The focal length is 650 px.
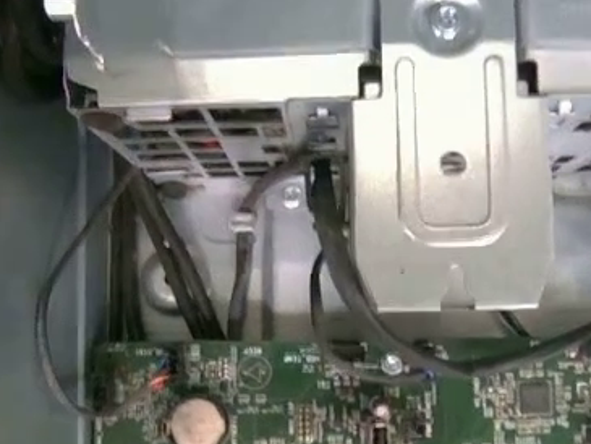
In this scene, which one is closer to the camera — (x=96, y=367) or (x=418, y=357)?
(x=418, y=357)

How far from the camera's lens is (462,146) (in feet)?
0.522

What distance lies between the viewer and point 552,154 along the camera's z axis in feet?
0.717

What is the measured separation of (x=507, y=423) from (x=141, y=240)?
0.513ft

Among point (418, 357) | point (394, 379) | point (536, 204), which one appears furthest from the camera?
point (394, 379)

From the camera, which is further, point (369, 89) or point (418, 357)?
point (418, 357)

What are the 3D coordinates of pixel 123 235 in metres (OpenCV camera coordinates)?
(-0.068, 0.006, 0.255)

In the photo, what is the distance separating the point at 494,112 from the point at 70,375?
0.162 meters

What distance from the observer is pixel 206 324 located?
247 mm

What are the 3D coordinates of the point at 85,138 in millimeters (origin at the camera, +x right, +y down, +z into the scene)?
(-78, -30, 242)

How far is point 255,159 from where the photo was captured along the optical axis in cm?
22.3

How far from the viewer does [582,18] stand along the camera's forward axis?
163mm

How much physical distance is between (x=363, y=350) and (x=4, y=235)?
12.6cm

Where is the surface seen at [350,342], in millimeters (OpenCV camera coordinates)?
(20, 44, 233)

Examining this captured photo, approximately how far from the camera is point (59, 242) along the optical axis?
8.59 inches

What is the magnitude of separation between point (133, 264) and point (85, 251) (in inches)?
0.98

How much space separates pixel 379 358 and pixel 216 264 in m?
0.075

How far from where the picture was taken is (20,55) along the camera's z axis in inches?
6.88

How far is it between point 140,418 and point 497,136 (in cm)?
16.0

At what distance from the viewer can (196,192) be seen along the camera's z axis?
261 mm

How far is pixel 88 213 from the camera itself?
236mm

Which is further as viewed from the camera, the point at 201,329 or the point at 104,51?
the point at 201,329

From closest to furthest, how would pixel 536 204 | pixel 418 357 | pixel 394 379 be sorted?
1. pixel 536 204
2. pixel 418 357
3. pixel 394 379
